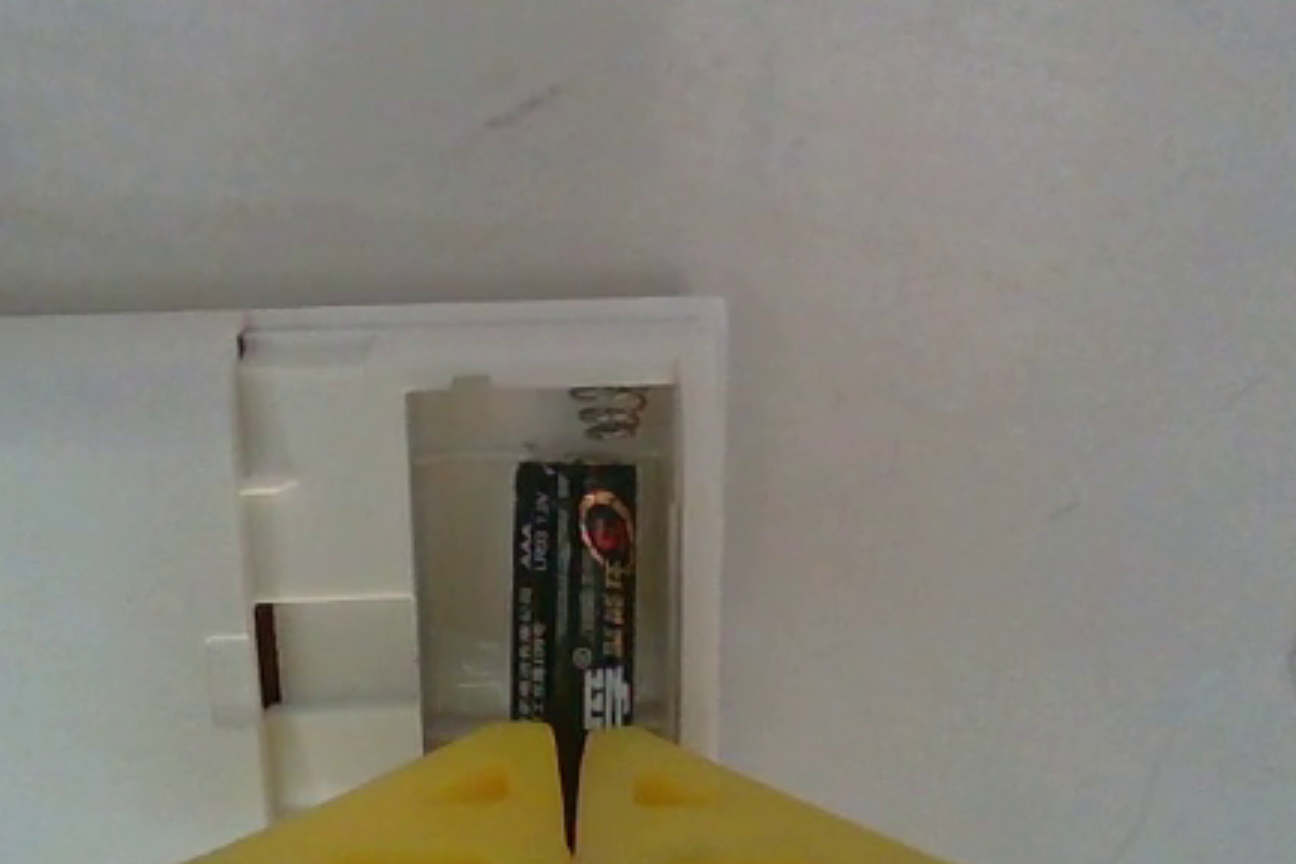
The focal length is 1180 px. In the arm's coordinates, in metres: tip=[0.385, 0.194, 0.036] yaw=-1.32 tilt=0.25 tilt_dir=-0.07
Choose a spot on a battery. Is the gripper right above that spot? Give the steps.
Battery: at (583, 598)
Spot straight below the gripper: (561, 672)
Gap right in the image ≈ 0.001 m
Gap up in the image ≈ 0.013 m
Image right, in the arm's axes = (cos(yaw), sin(yaw)) = (cos(-1.32), sin(-1.32)) = (0.248, -0.969)
Image up, in the arm's axes = (-sin(yaw), cos(yaw)) = (0.969, 0.248)
Move = gap right × image right + gap up × image up = 0.001 × (0.248, -0.969) + 0.013 × (0.969, 0.248) = (0.013, 0.002) m
Target = tip + move = (0.385, 0.194) + (0.013, 0.002) = (0.398, 0.196) m
Length of the move = √(0.013² + 0.002²) = 0.013 m
Lined up (within 0.02 m)? 0.013 < 0.02, so yes
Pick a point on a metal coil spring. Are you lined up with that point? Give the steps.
Metal coil spring: at (607, 415)
Spot straight below the gripper: (561, 672)
Gap right in the image ≈ 0.003 m
Gap up in the image ≈ 0.027 m
Image right, in the arm's axes = (cos(yaw), sin(yaw)) = (cos(-1.32), sin(-1.32)) = (0.248, -0.969)
Image up, in the arm's axes = (-sin(yaw), cos(yaw)) = (0.969, 0.248)
Move = gap right × image right + gap up × image up = 0.003 × (0.248, -0.969) + 0.027 × (0.969, 0.248) = (0.027, 0.004) m
Target = tip + move = (0.385, 0.194) + (0.027, 0.004) = (0.412, 0.198) m
Length of the move = √(0.027² + 0.004²) = 0.027 m
Lined up (within 0.02 m)? 0.027 ≥ 0.02, so no
